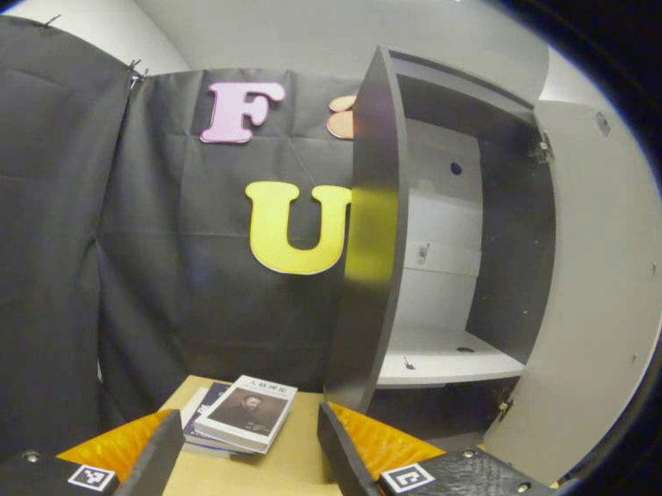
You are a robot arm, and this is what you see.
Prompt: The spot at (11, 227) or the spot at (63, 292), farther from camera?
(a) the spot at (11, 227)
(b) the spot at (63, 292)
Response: (b)

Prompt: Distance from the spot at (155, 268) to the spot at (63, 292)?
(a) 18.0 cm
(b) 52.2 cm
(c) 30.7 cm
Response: (c)

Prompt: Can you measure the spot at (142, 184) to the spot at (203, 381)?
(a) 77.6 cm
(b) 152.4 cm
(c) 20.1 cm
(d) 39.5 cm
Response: (a)

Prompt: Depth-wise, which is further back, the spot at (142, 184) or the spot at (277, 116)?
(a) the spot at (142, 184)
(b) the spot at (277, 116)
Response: (b)

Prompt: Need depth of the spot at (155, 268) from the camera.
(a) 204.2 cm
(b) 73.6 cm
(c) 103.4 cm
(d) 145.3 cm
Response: (b)

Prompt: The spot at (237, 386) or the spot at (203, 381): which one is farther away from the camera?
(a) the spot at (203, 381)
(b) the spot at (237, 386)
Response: (a)

